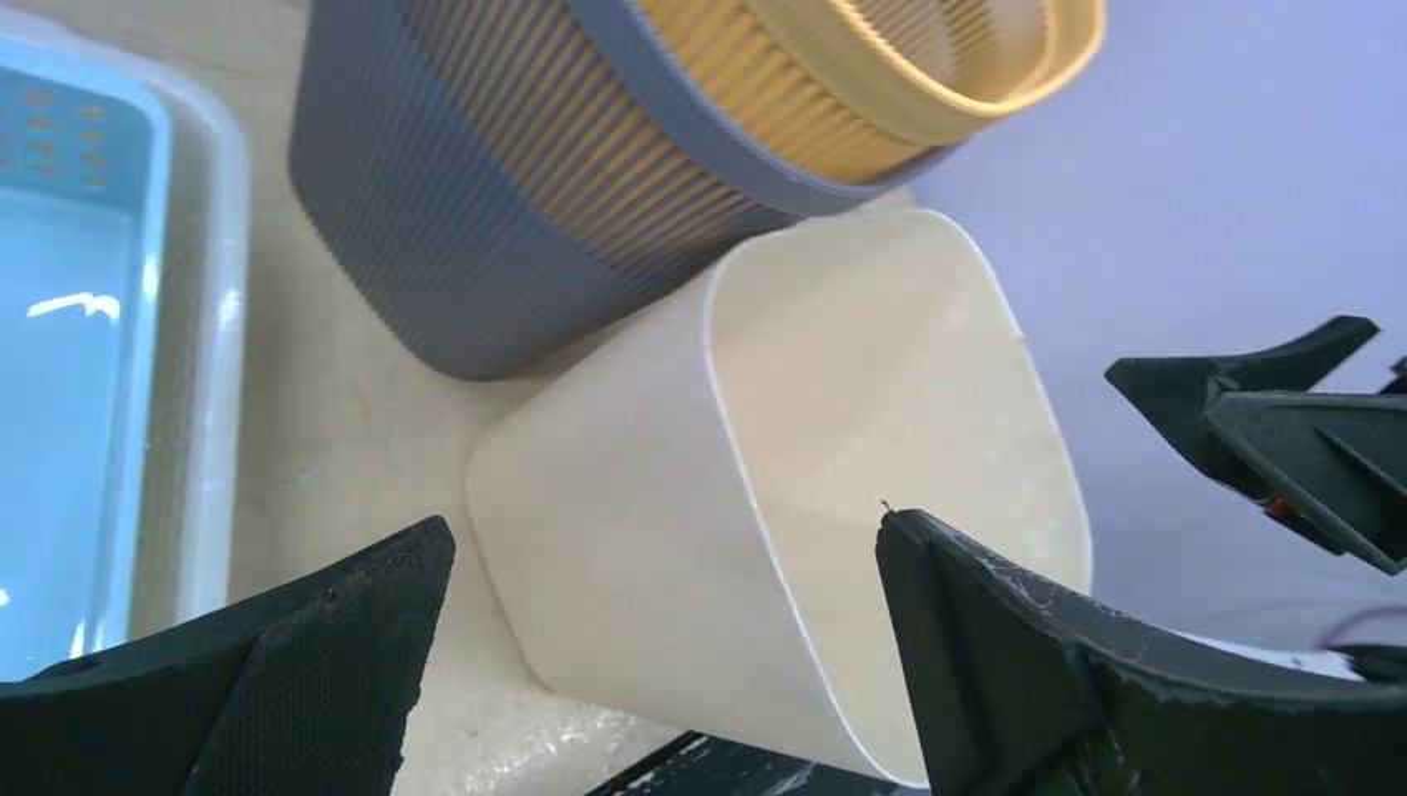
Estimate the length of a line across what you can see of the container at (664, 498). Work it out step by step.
Physical size ≈ 31.7 cm
Opposite edges: (524, 659), (1052, 413)
Size in the image = √((1052 - 524)² + (659 - 413)²) = 582 px
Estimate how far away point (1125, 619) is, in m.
0.091
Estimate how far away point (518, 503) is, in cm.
35.3
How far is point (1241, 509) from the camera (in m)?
0.685
